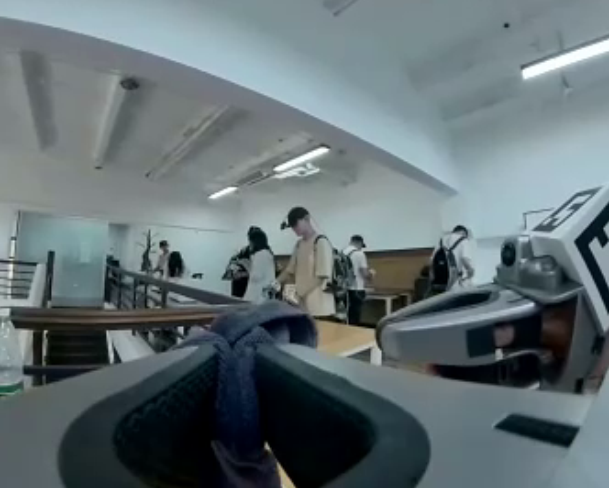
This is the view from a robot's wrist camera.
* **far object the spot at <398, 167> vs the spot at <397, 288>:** the spot at <397, 288>
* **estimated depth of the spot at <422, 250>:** 4.4 meters
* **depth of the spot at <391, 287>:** 4.7 meters
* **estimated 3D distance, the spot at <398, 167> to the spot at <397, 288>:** 2.5 meters
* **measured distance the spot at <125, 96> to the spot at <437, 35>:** 4.0 meters
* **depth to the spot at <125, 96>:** 3.0 meters
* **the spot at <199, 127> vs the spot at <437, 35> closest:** the spot at <437, 35>
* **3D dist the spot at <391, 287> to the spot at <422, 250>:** 0.8 meters
